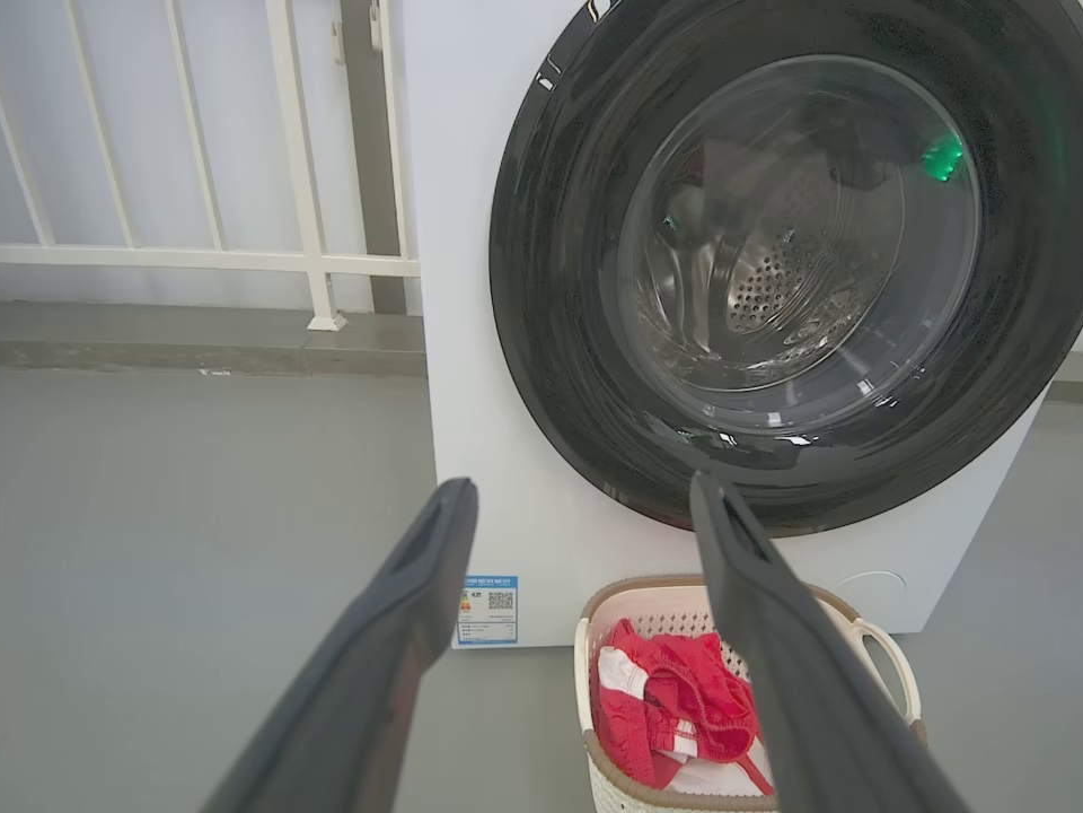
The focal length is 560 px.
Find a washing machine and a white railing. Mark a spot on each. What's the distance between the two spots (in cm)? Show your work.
Washing machine: at (768, 201), depth ≈ 44.5 cm
White railing: at (42, 252), depth ≈ 106.1 cm
Difference in the image plane ≈ 123.5 cm
Depth difference = 106.1 - 44.5 = 61.6 cm
Straight-line distance = √(difference in the image plane² + depth difference²) = √(123.5² + 61.6²) = 138.0 cm
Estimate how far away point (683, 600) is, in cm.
58.0
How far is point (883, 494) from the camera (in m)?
0.49
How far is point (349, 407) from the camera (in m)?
1.05
